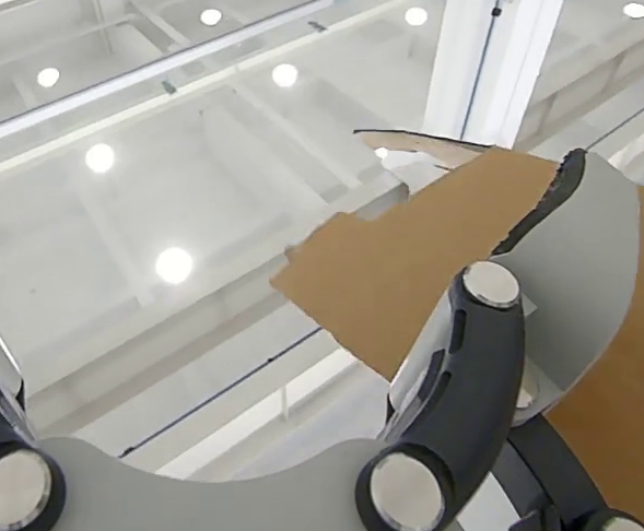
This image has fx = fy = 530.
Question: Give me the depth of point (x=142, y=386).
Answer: 3.51 metres, roughly.

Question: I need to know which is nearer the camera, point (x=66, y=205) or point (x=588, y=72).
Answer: point (x=66, y=205)

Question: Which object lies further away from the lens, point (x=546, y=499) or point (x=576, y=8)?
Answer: It would be point (x=576, y=8).

